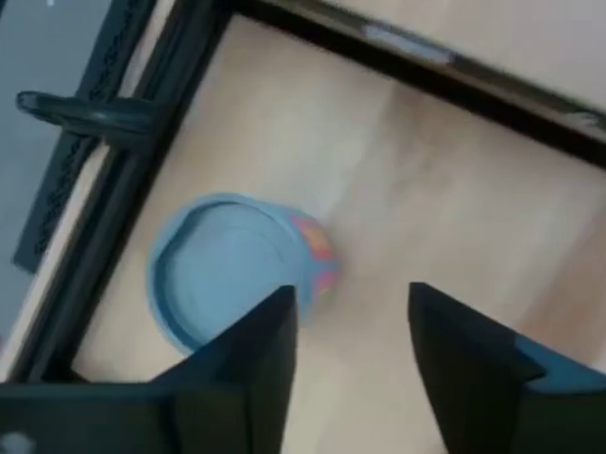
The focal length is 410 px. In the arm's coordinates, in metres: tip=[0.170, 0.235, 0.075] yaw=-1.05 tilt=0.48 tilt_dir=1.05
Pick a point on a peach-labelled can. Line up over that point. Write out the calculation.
Peach-labelled can: pixel (231, 267)
Spot straight below the gripper: (385, 280)
Offset right in the image ≈ -0.059 m
Offset up in the image ≈ 0.008 m
Image right, in the arm's axes = (cos(yaw), sin(yaw)) = (cos(-1.05), sin(-1.05)) = (0.498, -0.867)
Image up, in the arm's axes = (-sin(yaw), cos(yaw)) = (0.867, 0.498)
Move = offset right · image right + offset up · image up = -0.059 · (0.498, -0.867) + 0.008 · (0.867, 0.498) = (-0.022, 0.055) m
New position = tip + move = (0.170, 0.235) + (-0.022, 0.055) = (0.148, 0.290) m
Length of the move = √((-0.022)² + 0.055²) = 0.059 m
Lined up before moving (within 0.02 m)? 0.059 ≥ 0.02, so no
